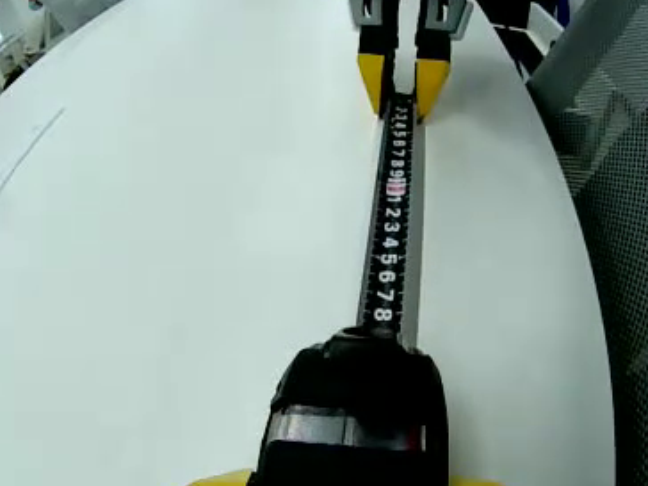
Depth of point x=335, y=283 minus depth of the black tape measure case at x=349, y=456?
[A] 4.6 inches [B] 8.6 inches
A
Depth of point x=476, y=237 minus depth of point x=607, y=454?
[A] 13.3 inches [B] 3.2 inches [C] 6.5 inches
B
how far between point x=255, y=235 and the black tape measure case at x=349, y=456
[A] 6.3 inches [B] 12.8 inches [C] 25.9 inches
A
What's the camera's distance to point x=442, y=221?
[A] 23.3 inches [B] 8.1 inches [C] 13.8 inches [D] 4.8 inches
B
